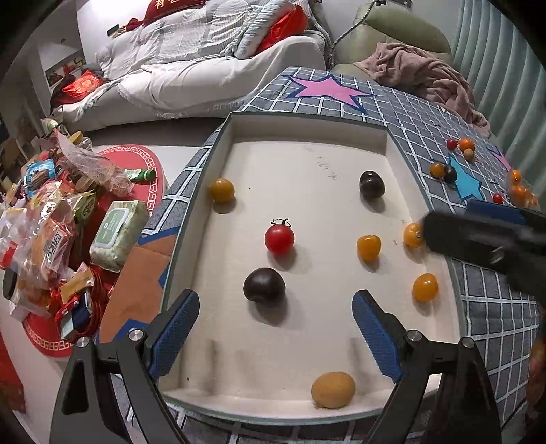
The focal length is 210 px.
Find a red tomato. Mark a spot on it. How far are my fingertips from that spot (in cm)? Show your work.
Where the fingertips would meet: at (275, 288), depth ≈ 13.1 cm
Red tomato: at (279, 236), depth ≈ 15.0 cm
Forward = object depth - fingertip depth = 15.0 - 13.1 = 1.9 cm
Right of the fingertips ≈ 0.3 cm
Down from the fingertips ≈ -3.3 cm
Straight-line distance = √(forward² + right² + down²) = √(1.9² + 0.3² + (-3.3)²) = 3.8 cm
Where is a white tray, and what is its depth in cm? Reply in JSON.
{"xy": [249, 363], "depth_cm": 12.1}
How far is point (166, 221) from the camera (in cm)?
17.6
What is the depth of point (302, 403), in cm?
10.4
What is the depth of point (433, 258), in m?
0.148
